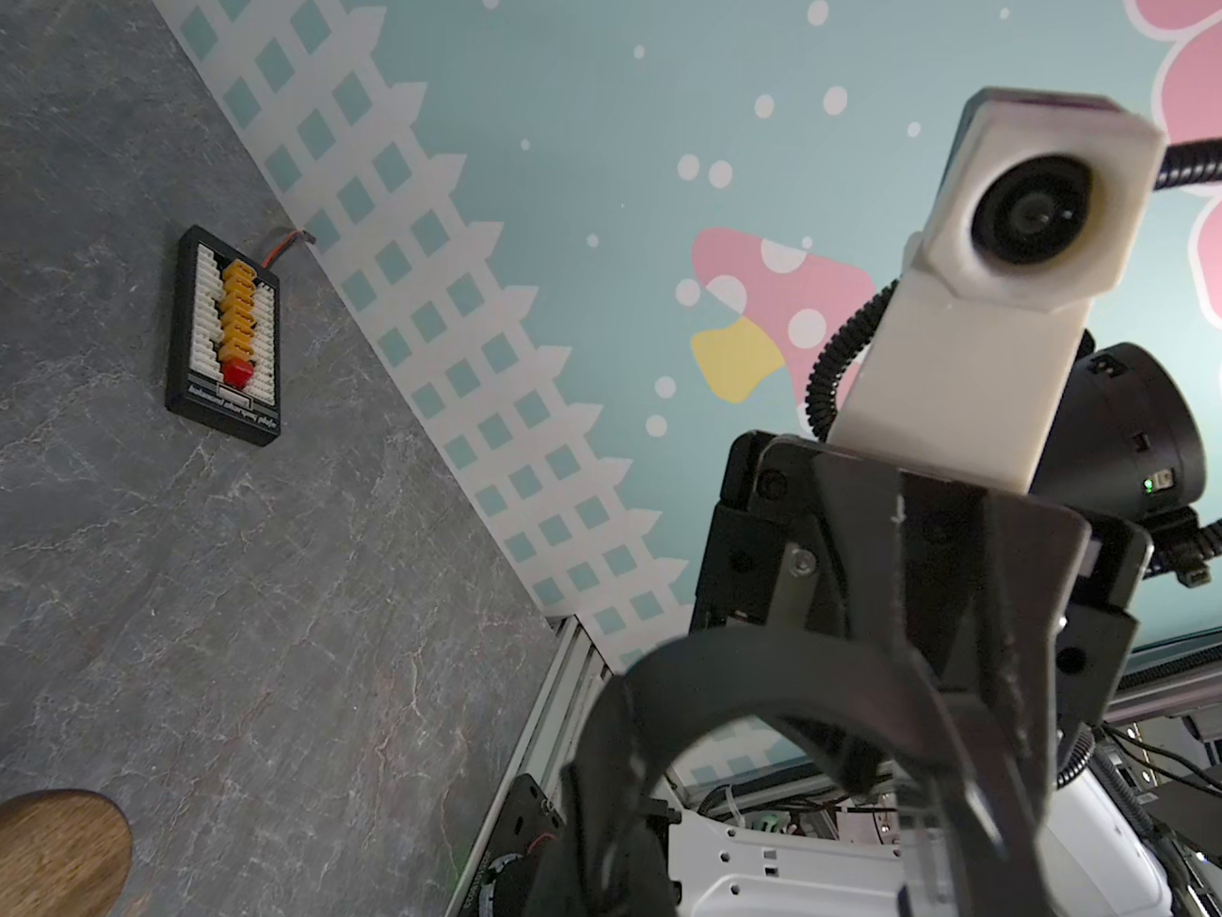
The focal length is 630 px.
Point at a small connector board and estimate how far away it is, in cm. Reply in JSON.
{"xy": [224, 324], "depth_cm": 43.7}
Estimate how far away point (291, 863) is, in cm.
35.6
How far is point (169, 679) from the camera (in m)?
0.339
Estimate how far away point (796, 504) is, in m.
0.167
